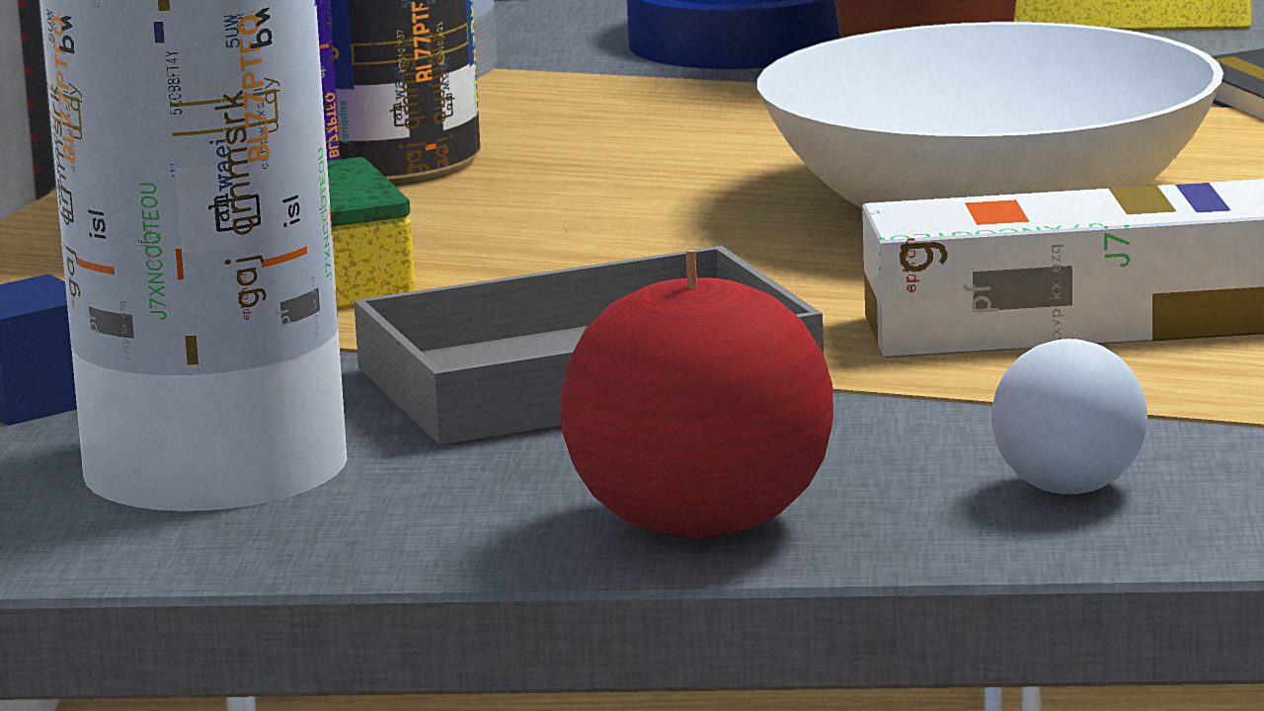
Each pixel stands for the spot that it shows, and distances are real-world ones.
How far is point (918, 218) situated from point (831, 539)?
0.180m

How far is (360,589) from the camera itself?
104.4cm

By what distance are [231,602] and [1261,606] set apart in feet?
0.882

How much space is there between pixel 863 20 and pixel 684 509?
1.579ft

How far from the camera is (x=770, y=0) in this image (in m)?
1.643

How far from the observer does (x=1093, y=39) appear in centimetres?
140.1

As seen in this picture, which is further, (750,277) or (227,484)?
(750,277)

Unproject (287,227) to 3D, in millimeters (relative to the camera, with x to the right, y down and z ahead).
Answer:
(-95, -35, 1094)

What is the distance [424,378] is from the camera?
1153 mm

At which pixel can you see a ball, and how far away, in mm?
(1069,417), 1065 mm

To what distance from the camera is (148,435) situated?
110.3 cm

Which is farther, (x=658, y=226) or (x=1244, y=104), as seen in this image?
(x=1244, y=104)

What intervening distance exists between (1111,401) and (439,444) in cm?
20.4

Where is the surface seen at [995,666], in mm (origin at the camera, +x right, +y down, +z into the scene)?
(95, 81, 1033)

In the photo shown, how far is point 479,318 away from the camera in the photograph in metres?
1.227

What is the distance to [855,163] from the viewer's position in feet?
4.255

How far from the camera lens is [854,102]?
4.580 ft

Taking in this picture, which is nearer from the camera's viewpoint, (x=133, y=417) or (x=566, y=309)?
(x=133, y=417)
